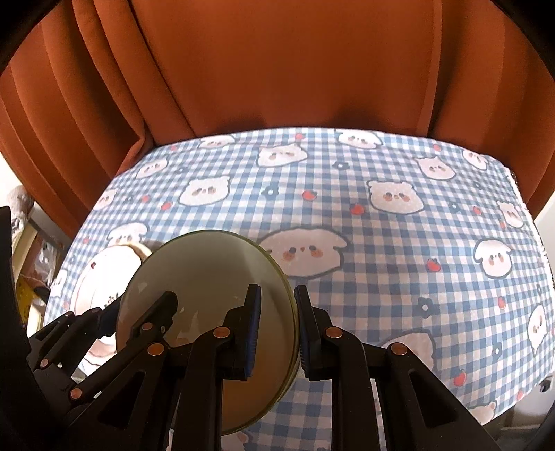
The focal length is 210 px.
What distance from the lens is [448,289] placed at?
21.1cm

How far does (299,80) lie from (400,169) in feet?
0.899

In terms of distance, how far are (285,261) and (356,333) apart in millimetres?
125

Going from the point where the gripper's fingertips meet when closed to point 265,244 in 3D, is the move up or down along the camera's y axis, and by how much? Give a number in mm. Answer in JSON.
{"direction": "up", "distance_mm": 28}

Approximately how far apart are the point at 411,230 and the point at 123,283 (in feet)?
1.399

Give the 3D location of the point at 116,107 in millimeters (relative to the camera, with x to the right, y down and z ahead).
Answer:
(-485, -397, 423)

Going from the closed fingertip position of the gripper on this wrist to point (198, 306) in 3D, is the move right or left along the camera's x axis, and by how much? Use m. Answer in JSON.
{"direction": "left", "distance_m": 0.060}

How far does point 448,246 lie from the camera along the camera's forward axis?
9.59 inches

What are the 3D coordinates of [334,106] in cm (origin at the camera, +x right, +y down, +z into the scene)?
(13.2, -29.3, 39.9)

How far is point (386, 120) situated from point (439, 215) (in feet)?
0.854

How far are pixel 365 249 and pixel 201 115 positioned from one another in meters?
0.477

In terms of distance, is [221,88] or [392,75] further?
[221,88]

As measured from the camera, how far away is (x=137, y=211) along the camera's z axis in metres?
0.375

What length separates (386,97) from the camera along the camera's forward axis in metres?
0.344

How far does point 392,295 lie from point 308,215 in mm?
163

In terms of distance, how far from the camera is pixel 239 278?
0.457ft

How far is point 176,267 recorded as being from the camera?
0.142 meters

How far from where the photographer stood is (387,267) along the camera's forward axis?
9.69 inches

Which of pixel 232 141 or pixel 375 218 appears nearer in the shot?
pixel 375 218

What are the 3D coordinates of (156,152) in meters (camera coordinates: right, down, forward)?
(-0.345, -0.247, 0.514)

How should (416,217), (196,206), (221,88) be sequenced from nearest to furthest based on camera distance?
1. (416,217)
2. (196,206)
3. (221,88)

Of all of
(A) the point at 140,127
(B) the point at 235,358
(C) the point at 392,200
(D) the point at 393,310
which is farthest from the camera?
(A) the point at 140,127

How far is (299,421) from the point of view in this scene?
159 mm

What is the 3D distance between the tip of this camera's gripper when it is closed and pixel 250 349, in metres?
0.057

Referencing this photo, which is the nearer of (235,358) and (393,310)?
(235,358)

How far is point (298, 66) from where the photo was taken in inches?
12.92

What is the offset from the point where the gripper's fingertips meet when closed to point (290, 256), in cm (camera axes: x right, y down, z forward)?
(1.7, -1.3, 14.5)
